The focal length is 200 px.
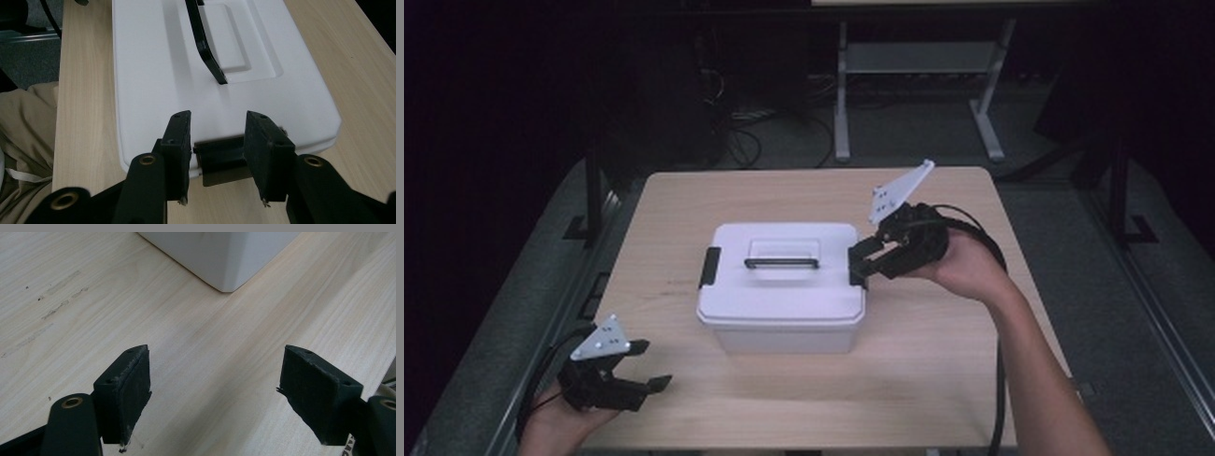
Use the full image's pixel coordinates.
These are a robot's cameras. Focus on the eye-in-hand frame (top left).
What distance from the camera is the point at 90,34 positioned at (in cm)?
36.5

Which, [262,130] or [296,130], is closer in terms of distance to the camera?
[262,130]

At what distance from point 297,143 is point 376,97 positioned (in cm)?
30.0

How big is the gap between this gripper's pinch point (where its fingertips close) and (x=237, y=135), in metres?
0.044

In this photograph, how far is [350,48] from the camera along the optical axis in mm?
377

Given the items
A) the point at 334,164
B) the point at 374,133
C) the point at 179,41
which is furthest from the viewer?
the point at 374,133

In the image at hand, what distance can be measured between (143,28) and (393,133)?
39.2 cm

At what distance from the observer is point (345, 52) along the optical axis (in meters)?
0.373

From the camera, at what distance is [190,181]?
27.5 cm

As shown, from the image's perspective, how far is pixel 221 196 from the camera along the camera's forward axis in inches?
10.61

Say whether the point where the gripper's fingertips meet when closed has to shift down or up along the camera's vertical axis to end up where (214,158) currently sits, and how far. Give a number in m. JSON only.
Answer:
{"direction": "down", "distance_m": 0.024}

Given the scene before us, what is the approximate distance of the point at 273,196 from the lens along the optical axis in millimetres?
78

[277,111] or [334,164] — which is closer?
[277,111]

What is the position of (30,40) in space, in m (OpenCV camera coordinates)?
(-0.969, -0.419, 1.167)

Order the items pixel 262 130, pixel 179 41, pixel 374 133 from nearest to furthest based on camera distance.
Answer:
pixel 262 130 → pixel 179 41 → pixel 374 133

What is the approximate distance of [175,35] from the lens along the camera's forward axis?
0.607 feet

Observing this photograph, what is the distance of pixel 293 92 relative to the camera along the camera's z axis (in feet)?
0.544

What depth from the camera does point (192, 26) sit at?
5.58 inches

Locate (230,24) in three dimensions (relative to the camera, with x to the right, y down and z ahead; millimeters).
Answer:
(32, -85, 196)

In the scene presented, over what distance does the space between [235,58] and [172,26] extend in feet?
0.219

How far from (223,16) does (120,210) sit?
0.198m

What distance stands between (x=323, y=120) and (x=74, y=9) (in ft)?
1.490

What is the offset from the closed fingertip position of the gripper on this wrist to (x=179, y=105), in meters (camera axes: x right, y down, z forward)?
(-0.022, -0.014, 0.044)

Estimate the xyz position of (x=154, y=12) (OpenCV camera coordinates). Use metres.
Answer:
(-0.042, -0.098, 0.196)

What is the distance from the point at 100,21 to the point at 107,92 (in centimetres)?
15.3

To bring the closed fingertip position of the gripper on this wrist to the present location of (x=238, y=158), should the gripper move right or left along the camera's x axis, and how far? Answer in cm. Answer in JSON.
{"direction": "right", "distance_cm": 2.0}

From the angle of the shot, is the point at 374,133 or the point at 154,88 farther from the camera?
the point at 374,133
